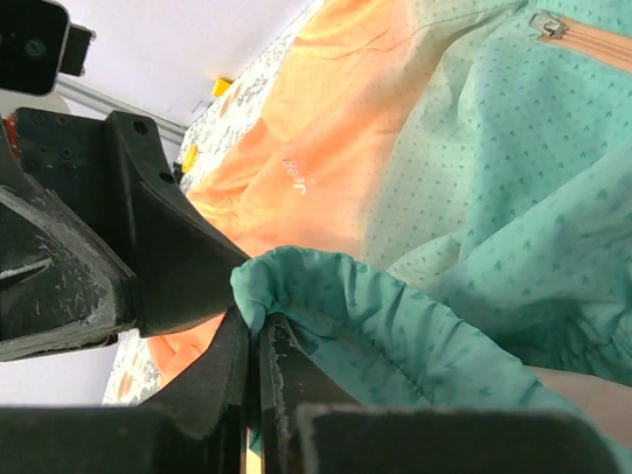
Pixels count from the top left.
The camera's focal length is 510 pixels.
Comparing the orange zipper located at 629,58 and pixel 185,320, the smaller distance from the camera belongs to pixel 185,320.
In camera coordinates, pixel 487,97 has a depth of 0.23 m.
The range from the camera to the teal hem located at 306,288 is 0.13 m.
